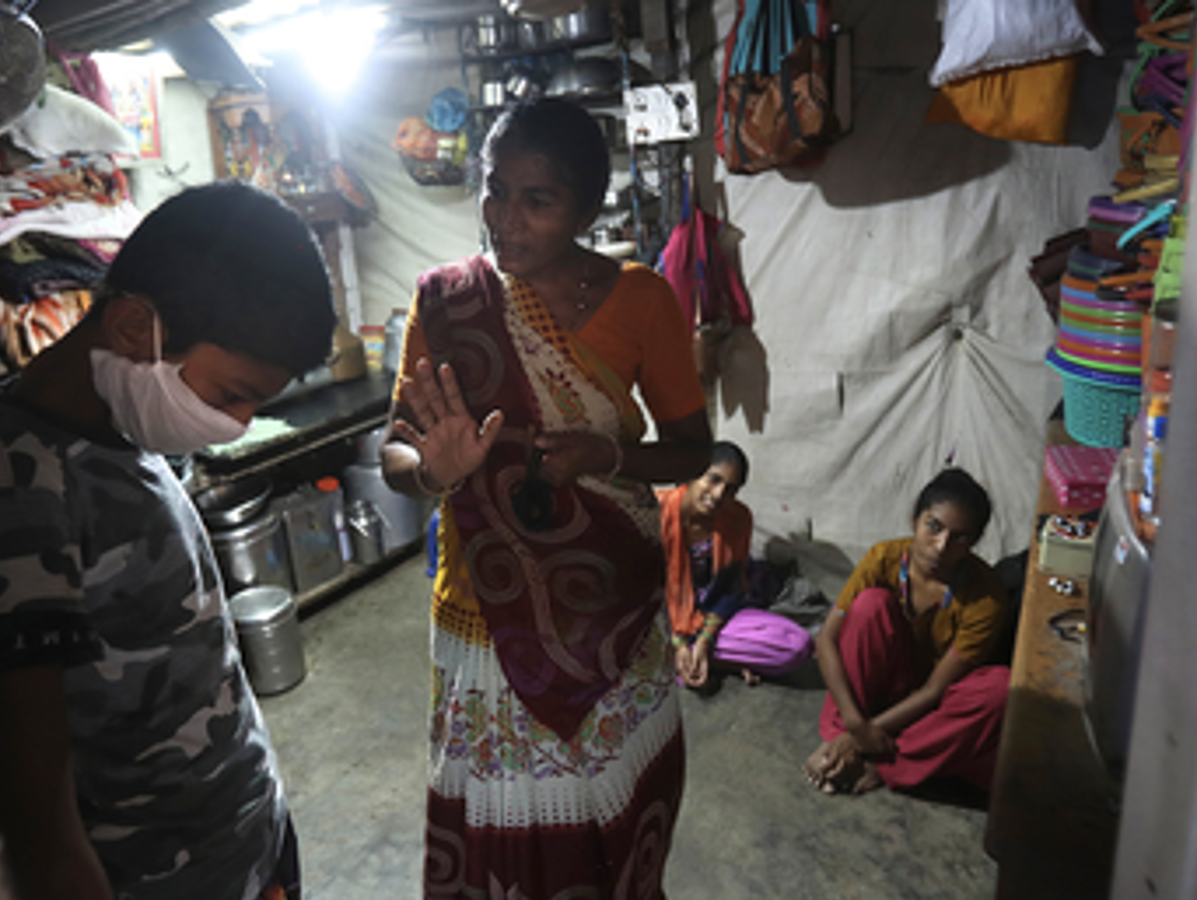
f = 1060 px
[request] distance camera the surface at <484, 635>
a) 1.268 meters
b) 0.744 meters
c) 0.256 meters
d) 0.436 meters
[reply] a
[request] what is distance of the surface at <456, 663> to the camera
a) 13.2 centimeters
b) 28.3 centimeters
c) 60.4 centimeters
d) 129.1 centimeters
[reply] d
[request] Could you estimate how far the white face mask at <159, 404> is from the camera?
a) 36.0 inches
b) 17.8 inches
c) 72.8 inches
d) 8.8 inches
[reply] a
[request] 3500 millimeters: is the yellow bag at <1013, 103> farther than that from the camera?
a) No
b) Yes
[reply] a
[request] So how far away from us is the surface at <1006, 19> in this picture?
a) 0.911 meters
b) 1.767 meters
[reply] b
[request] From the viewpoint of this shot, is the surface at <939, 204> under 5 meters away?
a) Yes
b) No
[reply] a
